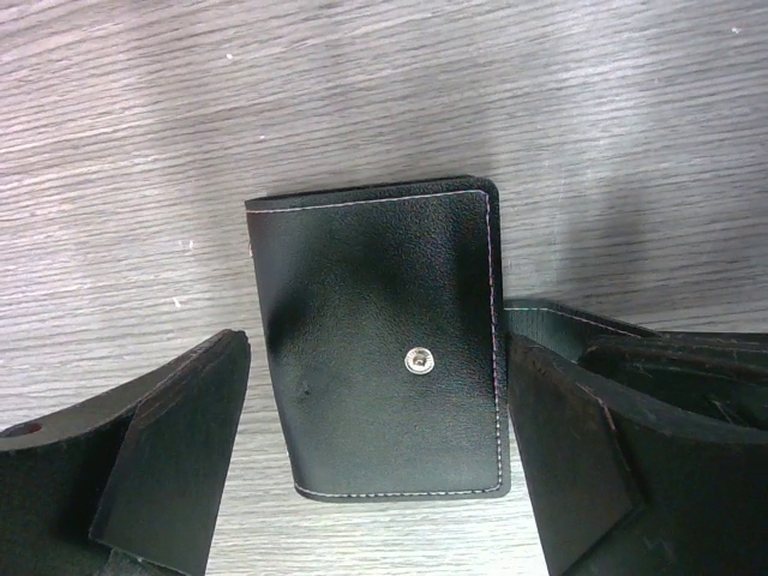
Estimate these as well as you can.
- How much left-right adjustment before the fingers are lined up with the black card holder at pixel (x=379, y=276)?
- Right by 0.2cm.
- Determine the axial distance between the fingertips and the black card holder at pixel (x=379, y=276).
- 1.1cm.
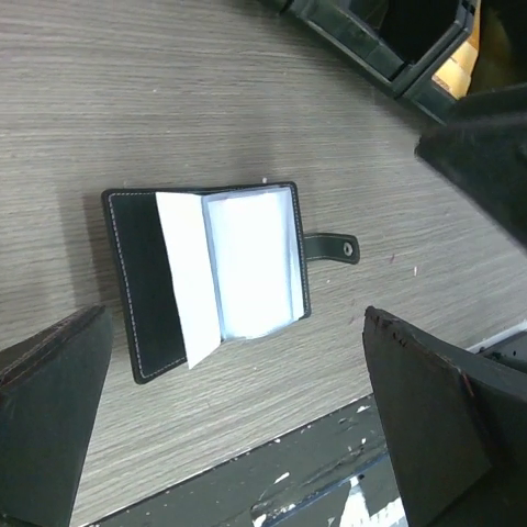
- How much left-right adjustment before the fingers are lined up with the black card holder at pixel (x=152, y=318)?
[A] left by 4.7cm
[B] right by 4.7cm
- A
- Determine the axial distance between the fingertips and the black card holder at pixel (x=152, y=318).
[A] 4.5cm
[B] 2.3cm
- A
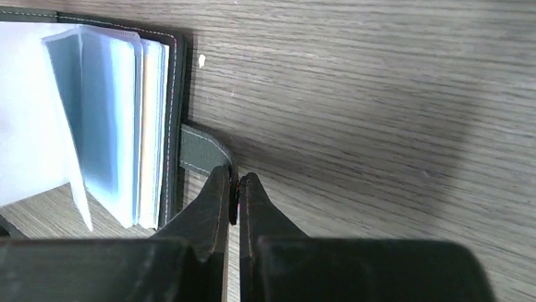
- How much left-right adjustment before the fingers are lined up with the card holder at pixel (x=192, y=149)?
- Left by 2.0cm.
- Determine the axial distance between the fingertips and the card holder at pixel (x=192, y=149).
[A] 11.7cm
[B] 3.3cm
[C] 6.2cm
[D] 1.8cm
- D
